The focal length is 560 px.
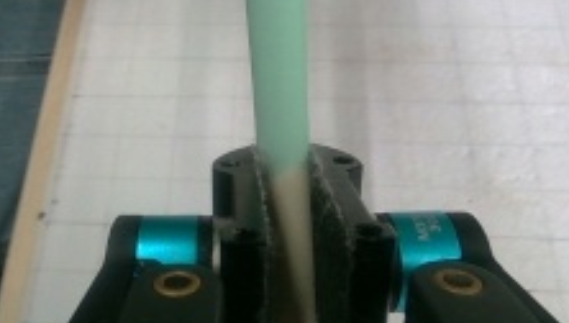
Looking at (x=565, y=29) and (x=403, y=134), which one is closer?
(x=403, y=134)

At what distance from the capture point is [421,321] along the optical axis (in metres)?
0.07

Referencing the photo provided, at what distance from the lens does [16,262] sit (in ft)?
0.67

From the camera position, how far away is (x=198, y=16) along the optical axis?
259 mm

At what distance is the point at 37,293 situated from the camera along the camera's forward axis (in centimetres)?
19.8

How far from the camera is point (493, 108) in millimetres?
240

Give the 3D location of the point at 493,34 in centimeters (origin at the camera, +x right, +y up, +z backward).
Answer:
(9.1, 5.6, -25.8)

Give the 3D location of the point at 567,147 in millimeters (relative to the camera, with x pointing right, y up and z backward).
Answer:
(111, 5, -233)

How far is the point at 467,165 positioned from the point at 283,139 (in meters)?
0.15

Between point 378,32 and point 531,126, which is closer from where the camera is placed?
point 531,126

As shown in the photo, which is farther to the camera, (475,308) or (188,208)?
(188,208)

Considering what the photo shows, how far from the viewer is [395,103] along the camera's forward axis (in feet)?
0.79

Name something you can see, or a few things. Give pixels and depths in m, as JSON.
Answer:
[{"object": "utensil", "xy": [280, 57], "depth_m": 0.095}]

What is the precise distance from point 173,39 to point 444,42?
0.398ft

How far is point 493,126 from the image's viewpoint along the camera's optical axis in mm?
236

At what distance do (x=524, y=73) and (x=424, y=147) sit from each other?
5.8 centimetres

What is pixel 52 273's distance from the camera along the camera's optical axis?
0.662 feet

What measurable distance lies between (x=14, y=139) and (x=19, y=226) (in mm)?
136
